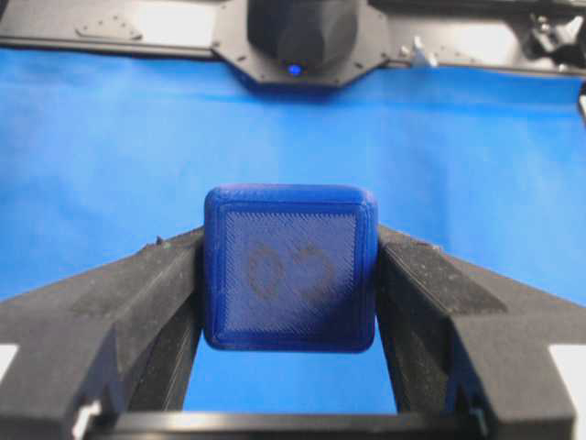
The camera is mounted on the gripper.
Quick one: depth of the block @ <290, 268> (centimeters)? No need to be exact. Just the number.
14
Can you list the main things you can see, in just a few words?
Blue block, dark gripper fingers, blue surface, metal hardware.
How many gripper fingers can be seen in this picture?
Two gripper fingers can be seen.
The surface at <338, 291> or the surface at <387, 90>: which one is nearer the camera?
surface at <338, 291>
I'm wondering how far the block @ <290, 268> is from the surface at <440, 155>. Answer in centimeters. No need to be exact. Just the number.
47
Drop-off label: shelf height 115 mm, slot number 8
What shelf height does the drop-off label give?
The label gives a shelf height of 115 mm.
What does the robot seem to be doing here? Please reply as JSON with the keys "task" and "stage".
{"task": "picking up or placing a block", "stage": "the block is between the gripper's fingers"}
